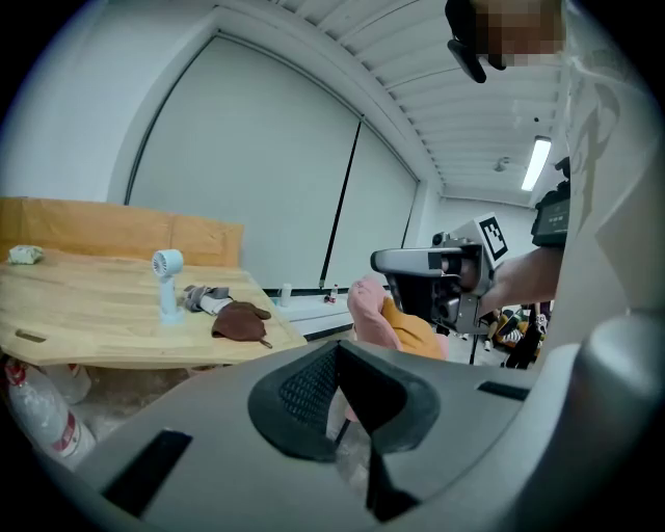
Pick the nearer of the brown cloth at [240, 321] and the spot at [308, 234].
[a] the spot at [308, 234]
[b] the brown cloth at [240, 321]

[b]

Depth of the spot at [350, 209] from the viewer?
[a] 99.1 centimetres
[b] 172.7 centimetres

[b]

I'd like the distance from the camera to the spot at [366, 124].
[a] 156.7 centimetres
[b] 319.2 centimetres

[a]

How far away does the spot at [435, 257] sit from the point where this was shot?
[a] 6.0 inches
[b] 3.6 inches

[a]

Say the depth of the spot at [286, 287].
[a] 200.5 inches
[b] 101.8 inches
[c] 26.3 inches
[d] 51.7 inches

[d]

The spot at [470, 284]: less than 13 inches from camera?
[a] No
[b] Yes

[b]

